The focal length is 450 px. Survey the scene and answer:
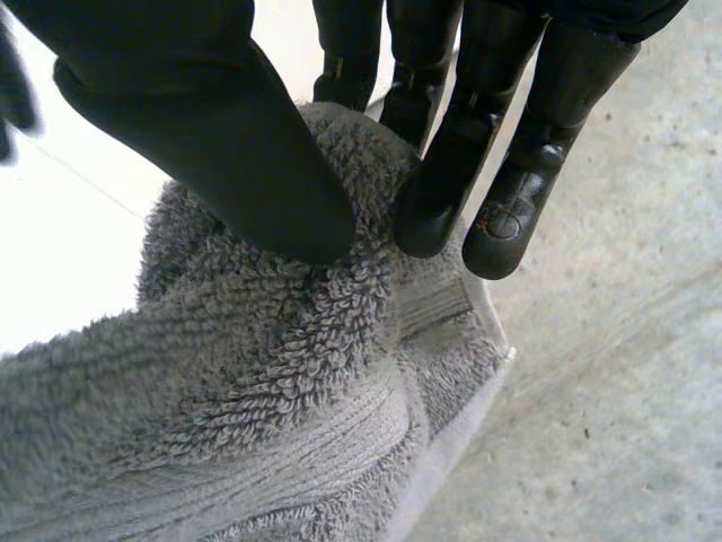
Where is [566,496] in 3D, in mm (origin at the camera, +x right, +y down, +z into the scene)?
(230, 251, 483)

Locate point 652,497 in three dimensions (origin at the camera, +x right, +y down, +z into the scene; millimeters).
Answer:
(308, 240, 459)

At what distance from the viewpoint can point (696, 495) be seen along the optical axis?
17.66 inches

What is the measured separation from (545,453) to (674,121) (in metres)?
0.506

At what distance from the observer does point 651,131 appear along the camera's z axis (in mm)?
641

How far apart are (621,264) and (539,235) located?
0.356 ft

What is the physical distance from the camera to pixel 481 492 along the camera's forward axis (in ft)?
1.677

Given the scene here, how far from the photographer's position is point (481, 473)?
520mm

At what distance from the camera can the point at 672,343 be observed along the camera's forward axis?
51.7cm

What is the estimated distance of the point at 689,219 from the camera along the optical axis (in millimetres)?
570

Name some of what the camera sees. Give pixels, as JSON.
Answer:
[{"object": "towel", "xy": [283, 374]}]

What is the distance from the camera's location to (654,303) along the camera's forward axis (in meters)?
0.542

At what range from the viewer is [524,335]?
57.2 cm

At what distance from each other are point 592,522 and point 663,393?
0.536 feet

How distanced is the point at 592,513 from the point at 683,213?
0.390 meters
